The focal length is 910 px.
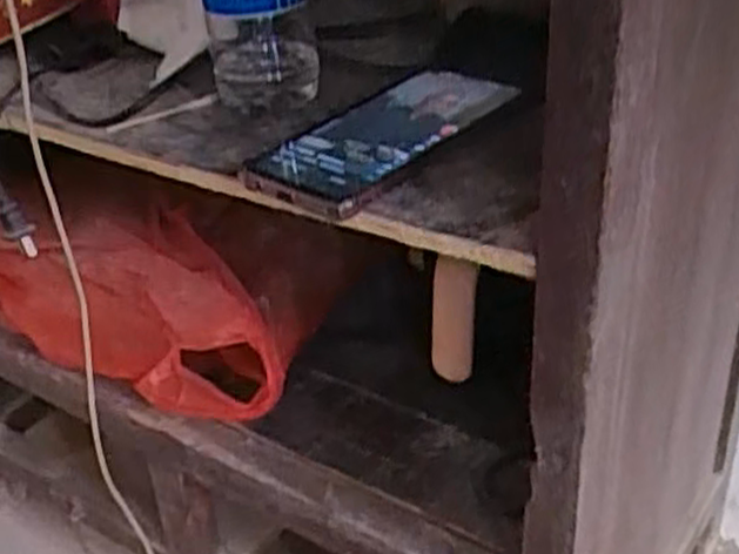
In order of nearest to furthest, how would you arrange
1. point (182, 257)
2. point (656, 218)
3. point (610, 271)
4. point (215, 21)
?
point (610, 271) < point (656, 218) < point (215, 21) < point (182, 257)

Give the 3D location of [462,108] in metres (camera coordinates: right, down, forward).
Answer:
(0.051, -0.093, 0.504)

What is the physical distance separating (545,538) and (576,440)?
0.074m

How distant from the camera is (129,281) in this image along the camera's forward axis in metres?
0.653

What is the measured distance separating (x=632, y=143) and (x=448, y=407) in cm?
32.5

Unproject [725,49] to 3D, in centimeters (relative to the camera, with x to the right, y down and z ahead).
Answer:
(18.5, -11.9, 48.1)

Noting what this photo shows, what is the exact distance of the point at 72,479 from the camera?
82.9 cm

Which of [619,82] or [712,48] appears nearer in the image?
[619,82]

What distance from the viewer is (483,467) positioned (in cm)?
60.7

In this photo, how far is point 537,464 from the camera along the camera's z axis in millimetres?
445

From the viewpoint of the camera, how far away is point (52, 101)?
1.912 feet

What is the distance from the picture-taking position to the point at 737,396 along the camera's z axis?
0.783 meters

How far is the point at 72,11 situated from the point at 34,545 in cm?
55.0

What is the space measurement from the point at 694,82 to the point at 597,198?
0.415ft

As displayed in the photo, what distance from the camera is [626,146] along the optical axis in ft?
1.171

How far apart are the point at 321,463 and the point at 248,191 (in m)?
0.226

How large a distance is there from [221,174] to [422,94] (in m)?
0.126

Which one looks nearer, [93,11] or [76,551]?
[93,11]

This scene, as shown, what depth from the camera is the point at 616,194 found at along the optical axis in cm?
36.1

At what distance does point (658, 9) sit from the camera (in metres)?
0.355

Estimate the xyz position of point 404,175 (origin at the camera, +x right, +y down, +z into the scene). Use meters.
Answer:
(0.018, -0.051, 0.457)

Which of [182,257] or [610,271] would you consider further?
[182,257]

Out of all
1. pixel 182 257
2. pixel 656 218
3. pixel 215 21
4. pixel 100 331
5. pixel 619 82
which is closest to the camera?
pixel 619 82
